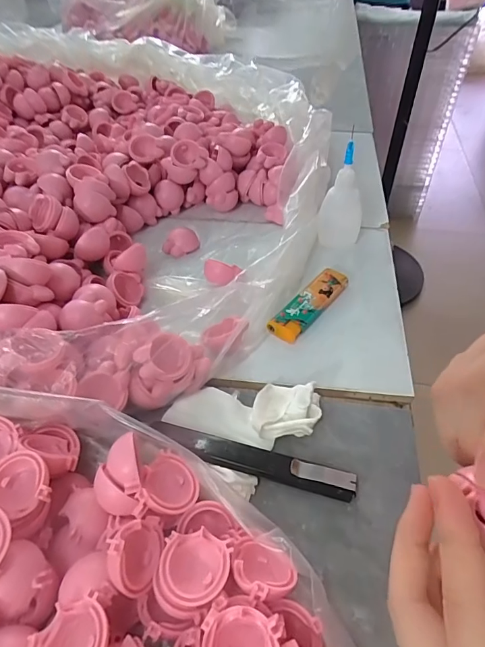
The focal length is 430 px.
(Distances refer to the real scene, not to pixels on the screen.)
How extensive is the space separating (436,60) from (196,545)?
165.2 cm

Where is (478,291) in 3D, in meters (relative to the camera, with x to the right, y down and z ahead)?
(0.971, -0.133, 1.752)

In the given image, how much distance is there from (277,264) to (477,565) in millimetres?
217

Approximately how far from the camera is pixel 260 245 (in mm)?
376

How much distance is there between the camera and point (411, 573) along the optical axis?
6.56 inches

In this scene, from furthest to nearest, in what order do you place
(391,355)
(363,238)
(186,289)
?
(363,238)
(186,289)
(391,355)

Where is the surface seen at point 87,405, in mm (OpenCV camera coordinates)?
(-79, 42, 217)

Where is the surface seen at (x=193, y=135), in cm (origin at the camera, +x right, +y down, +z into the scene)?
(-5.0, -19.5, 44.0)

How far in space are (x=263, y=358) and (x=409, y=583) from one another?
0.159 m

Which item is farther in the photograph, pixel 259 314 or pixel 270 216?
pixel 270 216

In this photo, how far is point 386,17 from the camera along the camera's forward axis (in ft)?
4.688

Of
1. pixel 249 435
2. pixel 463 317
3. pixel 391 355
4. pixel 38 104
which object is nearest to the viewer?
pixel 249 435

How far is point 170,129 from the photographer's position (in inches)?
18.29

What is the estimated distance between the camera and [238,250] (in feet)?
1.193

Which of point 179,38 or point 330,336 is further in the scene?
point 179,38

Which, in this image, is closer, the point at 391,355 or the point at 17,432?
the point at 17,432

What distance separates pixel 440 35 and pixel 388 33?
0.196 metres

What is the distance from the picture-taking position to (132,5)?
777 mm

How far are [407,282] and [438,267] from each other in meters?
0.150

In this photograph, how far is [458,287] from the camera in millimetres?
1743

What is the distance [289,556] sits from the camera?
0.191 meters

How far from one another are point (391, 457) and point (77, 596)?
0.173 m

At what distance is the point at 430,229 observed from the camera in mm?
1756
